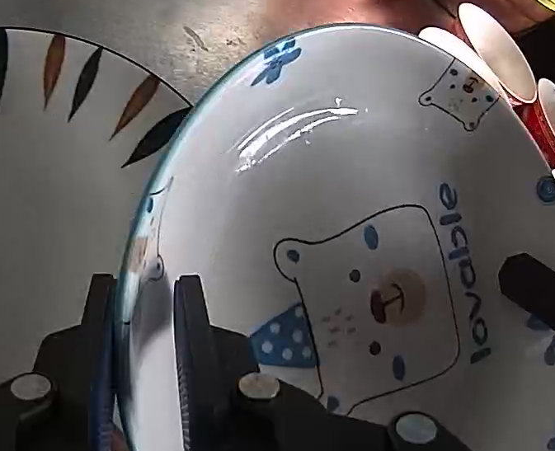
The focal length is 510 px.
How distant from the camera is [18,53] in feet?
0.687

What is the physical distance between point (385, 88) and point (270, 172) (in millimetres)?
59

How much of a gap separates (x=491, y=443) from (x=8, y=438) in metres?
0.170

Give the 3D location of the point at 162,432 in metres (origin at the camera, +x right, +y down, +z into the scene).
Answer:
(-0.024, 0.048, 0.109)

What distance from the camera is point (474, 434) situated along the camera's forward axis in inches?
6.85

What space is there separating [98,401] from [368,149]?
140 millimetres

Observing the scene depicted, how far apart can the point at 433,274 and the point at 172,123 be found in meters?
0.142

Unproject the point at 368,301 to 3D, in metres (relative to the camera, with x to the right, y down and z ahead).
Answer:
(0.035, 0.028, 0.188)

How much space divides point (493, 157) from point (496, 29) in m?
0.341

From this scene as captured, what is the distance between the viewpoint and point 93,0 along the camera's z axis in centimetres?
27.1

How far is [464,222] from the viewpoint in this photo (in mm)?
205

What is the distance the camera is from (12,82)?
0.210 metres

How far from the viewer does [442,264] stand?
0.200 meters

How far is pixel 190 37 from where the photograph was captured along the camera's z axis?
0.982ft

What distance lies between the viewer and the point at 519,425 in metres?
0.170

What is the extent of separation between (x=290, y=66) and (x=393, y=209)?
0.236 feet

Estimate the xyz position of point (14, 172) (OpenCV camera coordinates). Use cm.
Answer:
(-11.7, -2.2, 20.4)

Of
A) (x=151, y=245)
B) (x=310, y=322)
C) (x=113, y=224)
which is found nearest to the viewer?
(x=151, y=245)

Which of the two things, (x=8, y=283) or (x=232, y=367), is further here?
(x=8, y=283)

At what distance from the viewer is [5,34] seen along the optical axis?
0.671ft

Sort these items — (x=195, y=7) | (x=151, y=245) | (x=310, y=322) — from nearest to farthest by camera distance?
(x=151, y=245), (x=310, y=322), (x=195, y=7)

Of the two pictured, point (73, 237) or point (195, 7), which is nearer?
point (73, 237)
